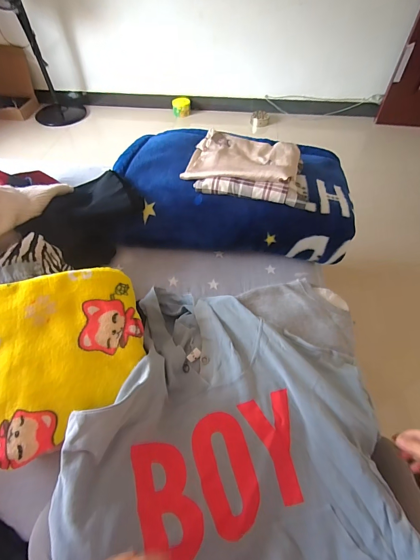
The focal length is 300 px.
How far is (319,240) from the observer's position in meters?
0.757

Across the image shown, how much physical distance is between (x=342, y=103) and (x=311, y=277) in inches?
88.27

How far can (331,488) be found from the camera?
46.9cm

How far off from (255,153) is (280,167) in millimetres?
154

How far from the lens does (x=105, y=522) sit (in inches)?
14.94

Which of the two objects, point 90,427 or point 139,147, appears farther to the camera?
point 139,147

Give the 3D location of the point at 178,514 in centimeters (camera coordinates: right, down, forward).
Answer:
(-4.5, 33.2, 42.2)

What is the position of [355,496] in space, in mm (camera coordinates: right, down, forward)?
(222, 331, 456)

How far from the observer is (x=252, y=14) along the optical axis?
2.183 m

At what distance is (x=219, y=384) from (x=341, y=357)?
9.72 inches

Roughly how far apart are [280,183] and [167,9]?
233.9 centimetres

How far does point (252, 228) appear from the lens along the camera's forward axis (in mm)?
755

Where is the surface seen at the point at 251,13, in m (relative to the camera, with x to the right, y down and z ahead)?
(0.306, -1.942, 2.179)

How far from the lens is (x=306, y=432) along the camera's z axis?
19.64 inches

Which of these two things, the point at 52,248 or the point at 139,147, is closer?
the point at 52,248

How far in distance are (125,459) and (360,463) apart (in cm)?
35.8

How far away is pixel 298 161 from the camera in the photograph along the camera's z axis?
0.793 m

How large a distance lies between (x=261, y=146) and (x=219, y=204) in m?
0.253

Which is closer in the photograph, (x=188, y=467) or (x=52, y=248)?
(x=188, y=467)

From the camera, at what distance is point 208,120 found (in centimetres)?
253.2

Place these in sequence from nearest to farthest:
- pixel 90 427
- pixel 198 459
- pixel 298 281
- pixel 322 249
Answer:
1. pixel 90 427
2. pixel 198 459
3. pixel 298 281
4. pixel 322 249

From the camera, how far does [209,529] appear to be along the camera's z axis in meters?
0.429

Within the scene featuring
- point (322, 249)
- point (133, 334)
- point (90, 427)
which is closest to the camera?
point (90, 427)
